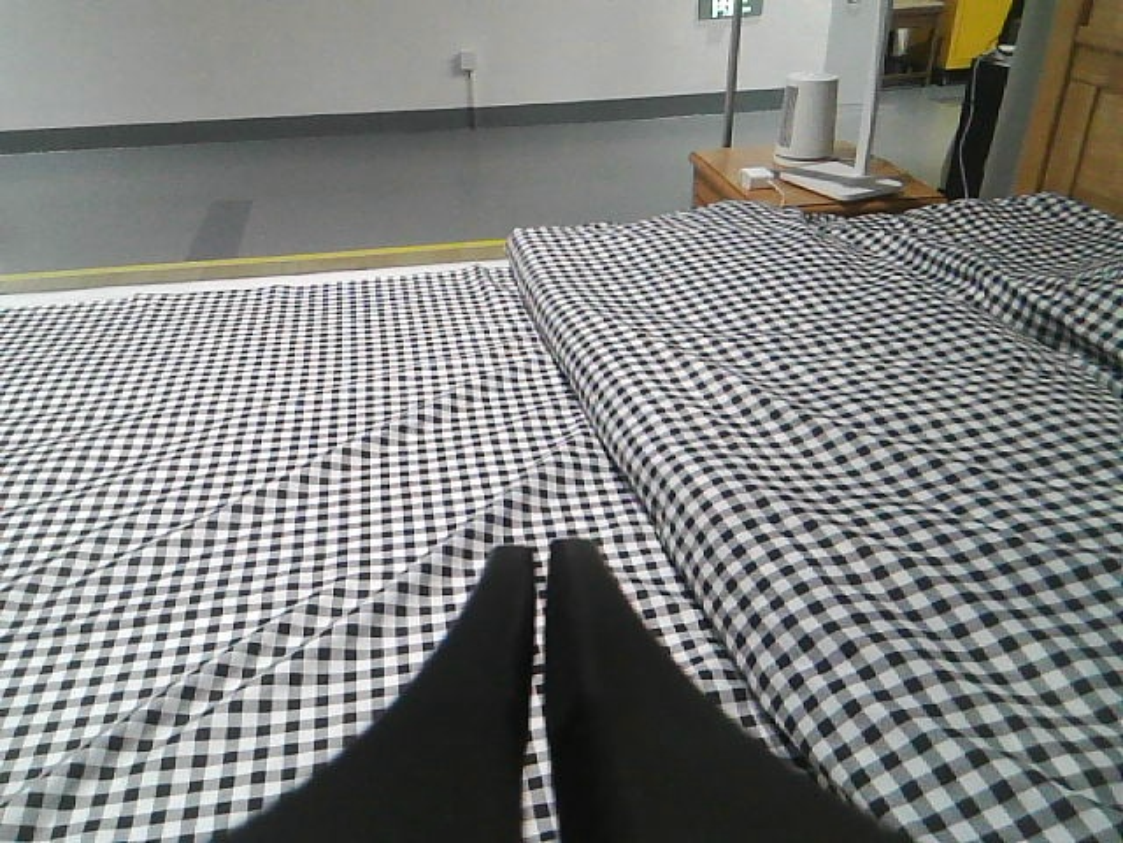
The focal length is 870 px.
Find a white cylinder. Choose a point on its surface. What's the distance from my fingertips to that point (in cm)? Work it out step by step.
Where the fingertips would meet: at (547, 599), depth ≈ 12.0 cm
White cylinder: at (809, 113), depth ≈ 193.7 cm
Ahead = object depth - fingertip depth = 193.7 - 12.0 = 181.7 cm
Right of the fingertips ≈ 58.3 cm
Down from the fingertips ≈ -62.5 cm
Distance = √(ahead² + right² + down²) = √(181.7² + 58.3² + (-62.5)²) = 200.8 cm
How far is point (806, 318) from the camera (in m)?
1.05
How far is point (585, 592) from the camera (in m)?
0.10
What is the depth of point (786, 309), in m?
1.08
